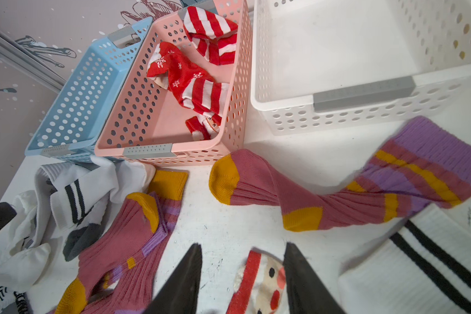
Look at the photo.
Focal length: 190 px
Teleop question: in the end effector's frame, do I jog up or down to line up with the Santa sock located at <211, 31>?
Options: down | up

up

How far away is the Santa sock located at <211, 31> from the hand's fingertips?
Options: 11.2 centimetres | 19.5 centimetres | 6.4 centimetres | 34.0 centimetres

34.0 centimetres

